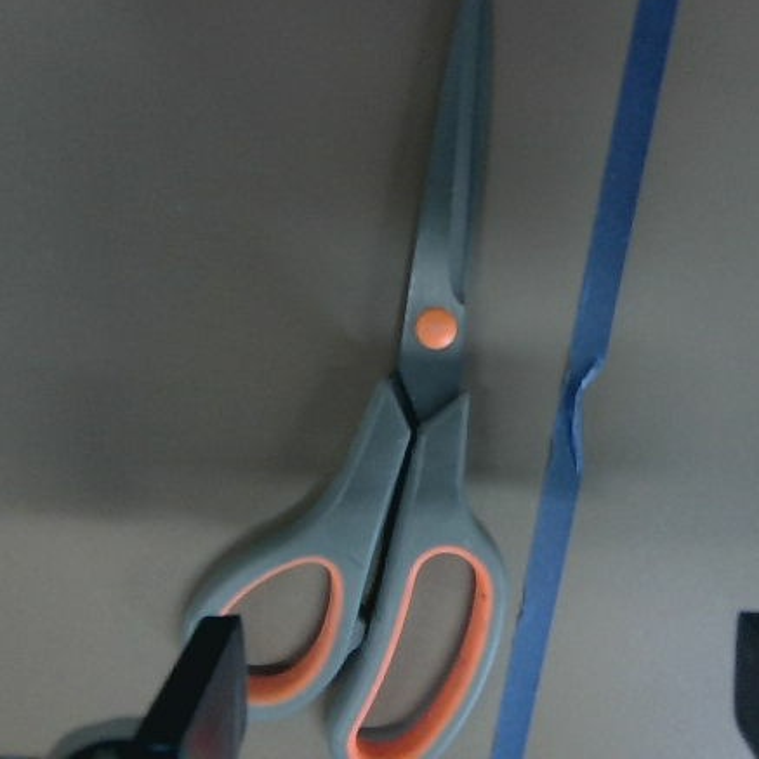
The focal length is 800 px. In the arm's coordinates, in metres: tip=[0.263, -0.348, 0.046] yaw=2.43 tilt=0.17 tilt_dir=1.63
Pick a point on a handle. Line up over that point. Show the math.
Handle: pixel (435, 525)
Going straight down, the gripper lands at: (449, 532)
Offset right in the image: about -0.003 m
Offset up in the image: about 0.002 m
Image right, in the arm's axes = (cos(yaw), sin(yaw)) = (cos(2.43), sin(2.43)) = (-0.757, 0.653)
Image up, in the arm's axes = (-sin(yaw), cos(yaw)) = (-0.653, -0.757)
Move = offset right * image right + offset up * image up = -0.003 * (-0.757, 0.653) + 0.002 * (-0.653, -0.757) = (0.001, -0.003) m
Goal = tip + move = (0.263, -0.348) + (0.001, -0.003) = (0.264, -0.351) m
Distance to move = sqrt(0.001^2 + (-0.003)^2) = 0.003 m
Lined up already (within 0.02 m)? 0.003 < 0.02, so yes
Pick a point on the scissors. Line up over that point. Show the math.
Scissors: pixel (391, 514)
Going straight down, the gripper lands at: (449, 532)
Offset right in the image: about -0.014 m
Offset up in the image: about 0.004 m
Image right, in the arm's axes = (cos(yaw), sin(yaw)) = (cos(2.43), sin(2.43)) = (-0.757, 0.653)
Image up, in the arm's axes = (-sin(yaw), cos(yaw)) = (-0.653, -0.757)
Move = offset right * image right + offset up * image up = -0.014 * (-0.757, 0.653) + 0.004 * (-0.653, -0.757) = (0.008, -0.012) m
Goal = tip + move = (0.263, -0.348) + (0.008, -0.012) = (0.271, -0.360) m
Distance to move = sqrt(0.008^2 + (-0.012)^2) = 0.014 m
Lined up already (within 0.02 m)? 0.014 < 0.02, so yes
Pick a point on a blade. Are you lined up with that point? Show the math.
Blade: pixel (435, 329)
Going straight down, the gripper lands at: (449, 532)
Offset right in the image: about -0.003 m
Offset up in the image: about 0.052 m
Image right, in the arm's axes = (cos(yaw), sin(yaw)) = (cos(2.43), sin(2.43)) = (-0.757, 0.653)
Image up, in the arm's axes = (-sin(yaw), cos(yaw)) = (-0.653, -0.757)
Move = offset right * image right + offset up * image up = -0.003 * (-0.757, 0.653) + 0.052 * (-0.653, -0.757) = (-0.032, -0.041) m
Goal = tip + move = (0.263, -0.348) + (-0.032, -0.041) = (0.231, -0.389) m
Distance to move = sqrt((-0.032)^2 + (-0.041)^2) = 0.052 m
Lined up (within 0.02 m)? 0.052 >= 0.02, so no
